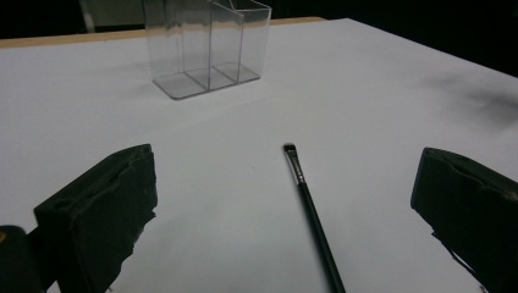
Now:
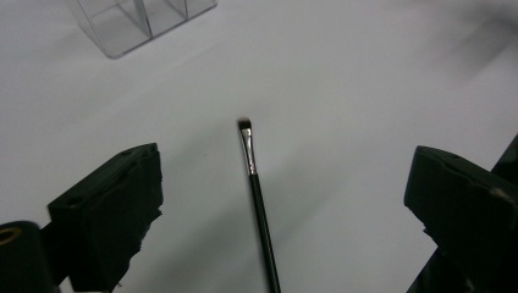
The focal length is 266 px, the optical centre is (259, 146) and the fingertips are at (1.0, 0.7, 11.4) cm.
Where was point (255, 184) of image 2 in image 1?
[305, 191]
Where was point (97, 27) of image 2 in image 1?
[165, 82]
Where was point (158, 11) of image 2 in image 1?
[214, 78]
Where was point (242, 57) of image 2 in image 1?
[283, 107]
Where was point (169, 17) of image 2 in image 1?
[222, 81]
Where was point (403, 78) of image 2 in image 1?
[431, 129]
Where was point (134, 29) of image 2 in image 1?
[195, 85]
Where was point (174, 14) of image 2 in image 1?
[226, 79]
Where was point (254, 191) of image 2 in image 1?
[305, 196]
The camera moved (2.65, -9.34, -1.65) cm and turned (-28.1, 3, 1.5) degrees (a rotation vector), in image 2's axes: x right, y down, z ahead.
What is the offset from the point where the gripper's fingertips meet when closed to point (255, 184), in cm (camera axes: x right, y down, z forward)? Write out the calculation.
Same point in image 1: (305, 191)
Lens distortion: small
Corrected for the turn = (305, 191) rotated by (28.1, -3, -1.5) degrees = (291, 56)
Shift in y = 56 - 184 = -128 px
Pixels from centre = 56 - 146 = -90 px
Depth = (focal length * move down - pixels from centre * move ahead) / shift = (266 * (-9.34) - (-90) * (-1.65)) / (-128) = (-2484.44 - 148.5) / (-128) = -2632.94 / (-128) = 20.6 cm
Right of the camera = (x - centre x) * depth / focal length = (255 - 259) * 20.6 / 266 = -0.3 cm
Down from the camera = (y - centre y) * depth / focal length = (184 - 146) * 20.6 / 266 = 2.9 cm
From the fingertips = (right, down, depth) - fingertips = (-0.3, 2.9, 20.6) - (1.0, 0.7, 11.4) = (-1.3, 2.2, 9.2) cm
Between the fingers? no
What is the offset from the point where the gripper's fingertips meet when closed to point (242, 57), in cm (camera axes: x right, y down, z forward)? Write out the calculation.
Same point in image 1: (283, 107)
Lens distortion: small
Corrected for the turn = (283, 107) rotated by (28.1, -3, -1.5) degrees = (269, -51)
Shift in y = -51 - 57 = -108 px
Pixels from centre = -51 - 146 = -197 px
Depth = (focal length * move down - pixels from centre * move ahead) / shift = (266 * (-9.34) - (-197) * (-1.65)) / (-108) = (-2484.44 - 325.05) / (-108) = -2809.49 / (-108) = 26.0 cm
Right of the camera = (x - centre x) * depth / focal length = (242 - 259) * 26.0 / 266 = -1.7 cm
Down from the camera = (y - centre y) * depth / focal length = (57 - 146) * 26.0 / 266 = -8.7 cm
From the fingertips = (right, down, depth) - fingertips = (-1.7, -8.7, 26.0) - (1.0, 0.7, 11.4) = (-2.7, -9.4, 14.6) cm
Between the fingers? no
